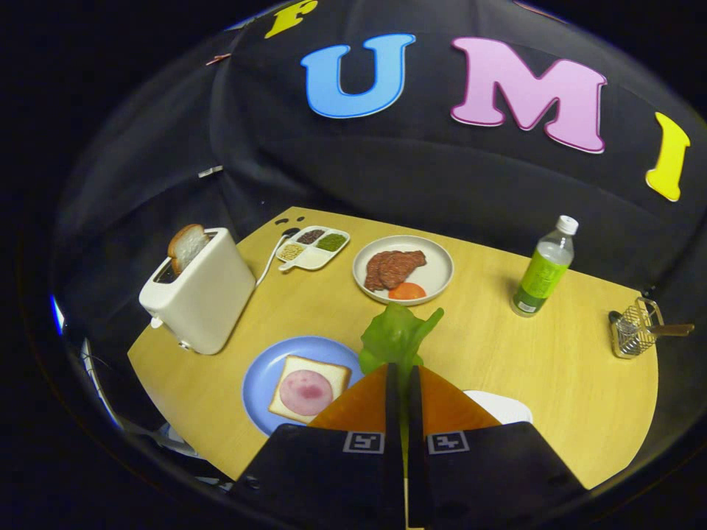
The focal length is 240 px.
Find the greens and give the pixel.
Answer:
[395,335]

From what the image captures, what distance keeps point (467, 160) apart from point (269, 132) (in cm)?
67.5

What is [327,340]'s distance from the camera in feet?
1.143

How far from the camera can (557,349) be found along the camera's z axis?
0.274 meters

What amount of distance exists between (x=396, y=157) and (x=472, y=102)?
258 millimetres

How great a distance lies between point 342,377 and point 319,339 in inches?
3.02

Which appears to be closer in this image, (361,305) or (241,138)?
(361,305)

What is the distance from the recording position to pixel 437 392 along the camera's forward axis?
0.098 m

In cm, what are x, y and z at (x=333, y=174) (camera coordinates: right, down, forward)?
(-7.3, -31.9, 70.5)

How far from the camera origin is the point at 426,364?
32.1 centimetres

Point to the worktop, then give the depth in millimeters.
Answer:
[533, 354], 283 millimeters

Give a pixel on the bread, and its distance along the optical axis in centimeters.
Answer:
(308, 389), 28.5 centimeters

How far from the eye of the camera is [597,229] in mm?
368

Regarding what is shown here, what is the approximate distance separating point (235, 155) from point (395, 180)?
0.723 meters

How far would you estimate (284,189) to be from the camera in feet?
2.877

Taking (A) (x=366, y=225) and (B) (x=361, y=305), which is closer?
(B) (x=361, y=305)

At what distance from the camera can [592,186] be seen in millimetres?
318

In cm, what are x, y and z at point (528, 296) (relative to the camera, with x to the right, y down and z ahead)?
(28.6, 5.9, 32.0)

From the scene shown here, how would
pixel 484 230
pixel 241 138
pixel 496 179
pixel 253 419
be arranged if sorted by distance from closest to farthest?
pixel 253 419
pixel 496 179
pixel 484 230
pixel 241 138

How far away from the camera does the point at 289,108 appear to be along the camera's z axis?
0.600 metres
